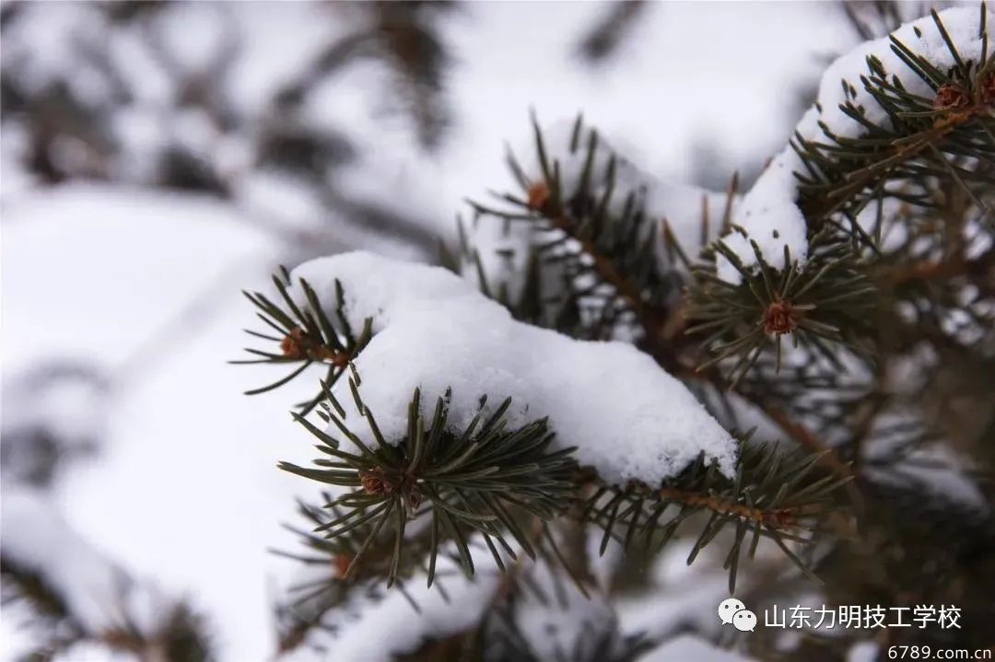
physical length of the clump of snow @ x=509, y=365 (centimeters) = 11.0
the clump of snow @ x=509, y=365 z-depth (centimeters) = 24.6
